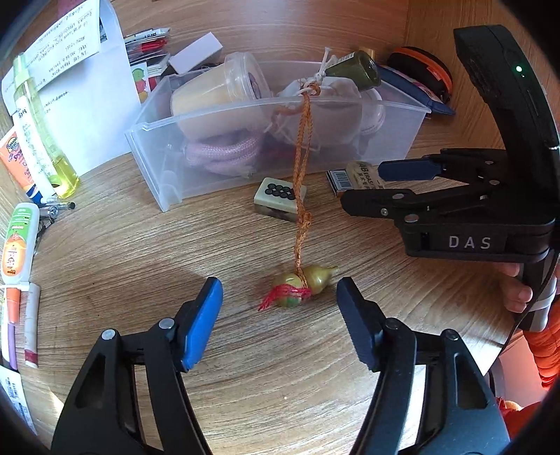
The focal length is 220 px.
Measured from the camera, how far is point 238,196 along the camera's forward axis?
0.564 feet

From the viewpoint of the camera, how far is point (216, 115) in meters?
0.12

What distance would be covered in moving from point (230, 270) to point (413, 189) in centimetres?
18.5

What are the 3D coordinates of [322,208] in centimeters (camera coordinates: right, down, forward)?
(3.3, -1.5, 16.6)

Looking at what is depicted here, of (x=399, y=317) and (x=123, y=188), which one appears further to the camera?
(x=123, y=188)

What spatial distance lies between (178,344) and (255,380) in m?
0.05

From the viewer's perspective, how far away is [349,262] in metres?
0.14

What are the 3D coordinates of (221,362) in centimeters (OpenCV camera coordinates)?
(-3.2, 7.4, 9.8)

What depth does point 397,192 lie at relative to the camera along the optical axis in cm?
11.2

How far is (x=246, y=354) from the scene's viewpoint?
0.10 m

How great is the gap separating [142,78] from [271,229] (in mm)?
242

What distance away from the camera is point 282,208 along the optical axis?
0.15m

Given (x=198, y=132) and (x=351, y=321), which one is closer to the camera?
(x=351, y=321)

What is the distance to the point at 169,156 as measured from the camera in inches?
4.99

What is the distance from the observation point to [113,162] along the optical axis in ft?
0.69

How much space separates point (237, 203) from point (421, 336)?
15.0 centimetres

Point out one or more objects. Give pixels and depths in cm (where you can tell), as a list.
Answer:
- braided orange cord (303,154)
- wooden desktop (140,266): 13.0 cm
- red tassel (286,291): 10.5 cm
- clear plastic storage box (158,168)

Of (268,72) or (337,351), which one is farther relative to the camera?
(268,72)
